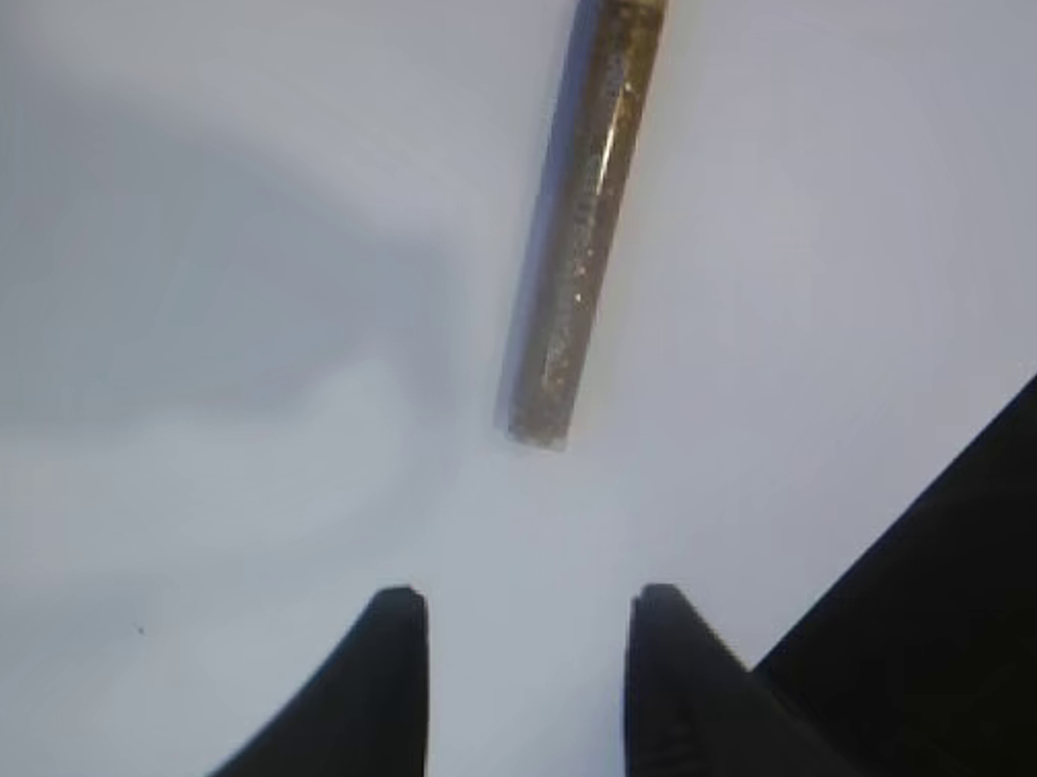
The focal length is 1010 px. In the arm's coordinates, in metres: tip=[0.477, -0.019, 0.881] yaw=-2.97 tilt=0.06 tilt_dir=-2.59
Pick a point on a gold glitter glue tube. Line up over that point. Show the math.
Gold glitter glue tube: at (634, 3)
Going straight down, the gripper lands at: (494, 355)
Gap right in the image ≈ 0.026 m
Gap up in the image ≈ 0.075 m
Image right, in the arm's axes = (cos(yaw), sin(yaw)) = (cos(-2.97), sin(-2.97)) = (-0.985, -0.171)
Image up, in the arm's axes = (-sin(yaw), cos(yaw)) = (0.171, -0.985)
Move = gap right × image right + gap up × image up = 0.026 × (-0.985, -0.171) + 0.075 × (0.171, -0.985) = (-0.013, -0.078) m
Goal = tip + move = (0.477, -0.019) + (-0.013, -0.078) = (0.464, -0.097) m
Length of the move = √((-0.013)² + (-0.078)²) = 0.079 m
Lined up before moving (within 0.02 m)? 0.079 ≥ 0.02, so no
